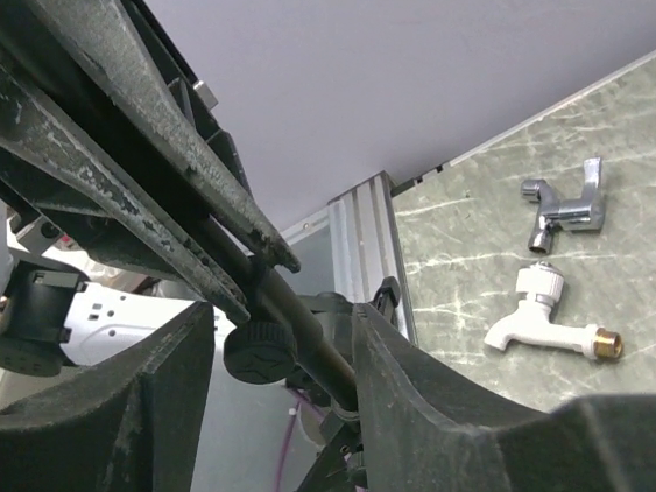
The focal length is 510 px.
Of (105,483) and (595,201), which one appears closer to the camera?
(105,483)

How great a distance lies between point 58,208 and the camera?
0.470 ft

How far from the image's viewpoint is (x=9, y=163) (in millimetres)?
133

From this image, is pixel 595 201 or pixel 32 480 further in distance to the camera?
pixel 595 201

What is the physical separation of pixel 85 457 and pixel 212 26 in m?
0.544

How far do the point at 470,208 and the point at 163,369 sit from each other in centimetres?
53.4

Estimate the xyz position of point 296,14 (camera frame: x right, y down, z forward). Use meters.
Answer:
(-0.033, -0.241, 0.525)

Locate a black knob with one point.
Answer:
(260, 350)

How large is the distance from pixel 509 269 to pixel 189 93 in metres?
0.431

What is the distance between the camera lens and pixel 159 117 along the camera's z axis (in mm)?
107

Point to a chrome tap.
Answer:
(566,204)

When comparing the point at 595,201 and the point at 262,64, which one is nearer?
the point at 595,201

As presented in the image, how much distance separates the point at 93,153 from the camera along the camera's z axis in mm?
106

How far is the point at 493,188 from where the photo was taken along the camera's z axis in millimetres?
581

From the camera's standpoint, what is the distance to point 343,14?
20.80 inches

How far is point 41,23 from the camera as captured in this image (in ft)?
0.351

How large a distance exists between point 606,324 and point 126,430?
1.471ft

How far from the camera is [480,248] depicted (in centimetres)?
55.0

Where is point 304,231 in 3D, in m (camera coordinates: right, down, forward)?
(-0.036, -0.022, 0.751)
